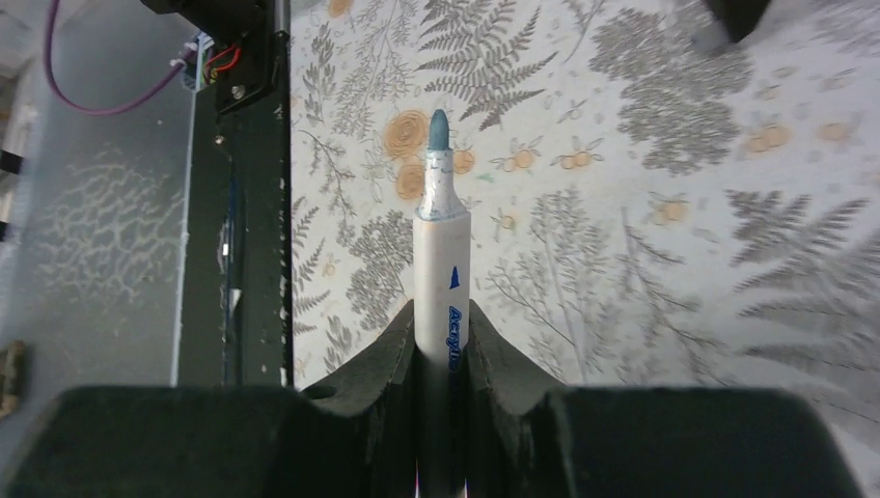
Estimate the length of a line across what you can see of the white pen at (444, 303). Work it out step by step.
Real size ≈ 1.2 cm
Edges: (414, 303), (468, 303)
Apparent size = 468 - 414 = 54 px
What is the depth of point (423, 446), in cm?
10.5
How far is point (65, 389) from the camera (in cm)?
45.1
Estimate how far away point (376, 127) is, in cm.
35.4
